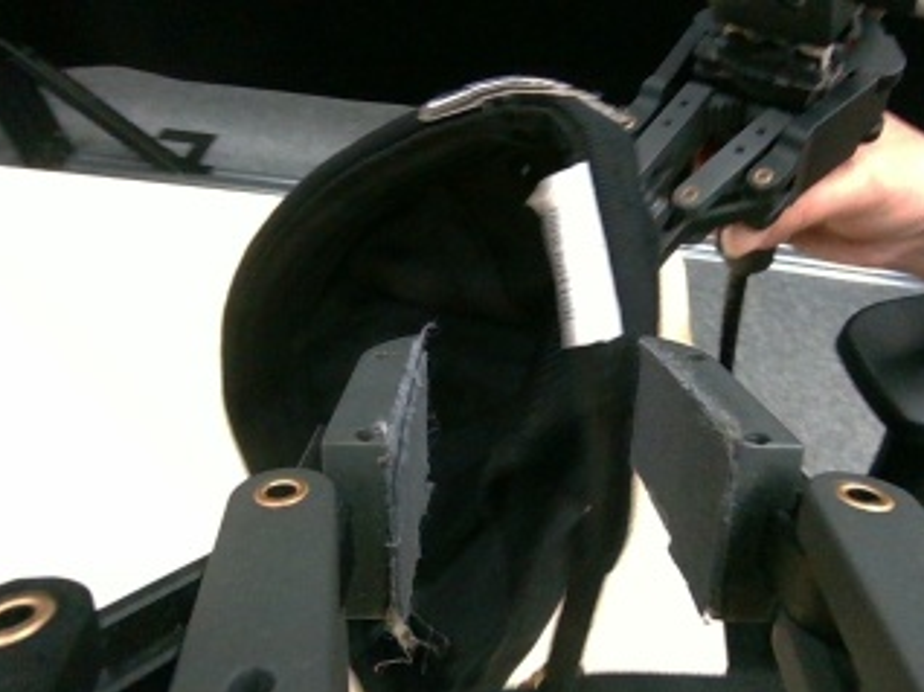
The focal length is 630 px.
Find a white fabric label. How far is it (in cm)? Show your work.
Position in the image: (565, 196)
Opposite edges: (552, 261), (605, 249)
Size in pixels = sqrt((605 - 552)^2 + (261 - 249)^2) = 54 px
Actual size: about 1.2 cm
Depth = focal length * actual size / size in pixels = 630 * 1.2 / 54 = 14.0 cm
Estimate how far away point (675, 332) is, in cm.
37.4
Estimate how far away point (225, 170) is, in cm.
139.6
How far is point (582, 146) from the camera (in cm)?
14.1
